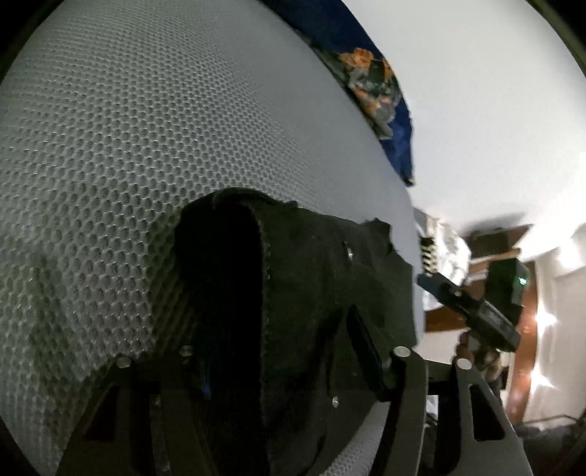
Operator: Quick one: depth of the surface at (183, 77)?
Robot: 10.1 cm.
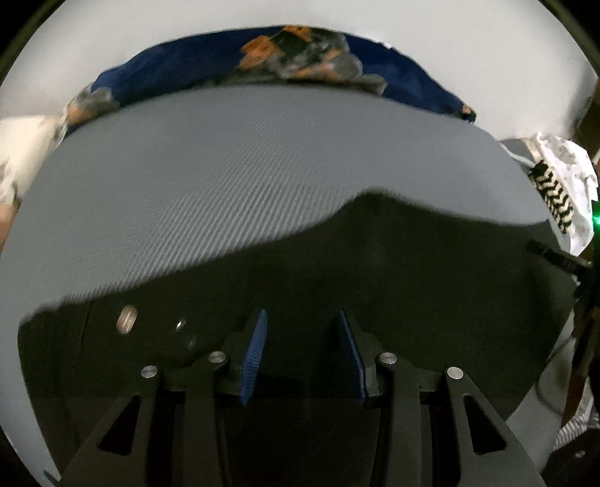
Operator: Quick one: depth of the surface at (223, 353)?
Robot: 7.8 cm.
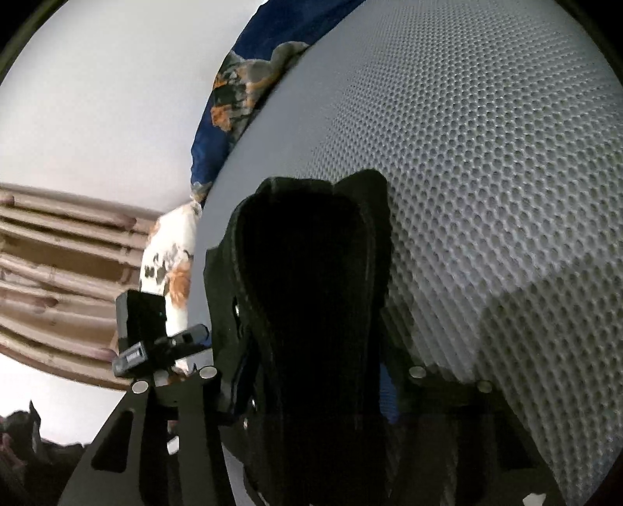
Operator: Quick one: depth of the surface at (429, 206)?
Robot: 9.5 cm.
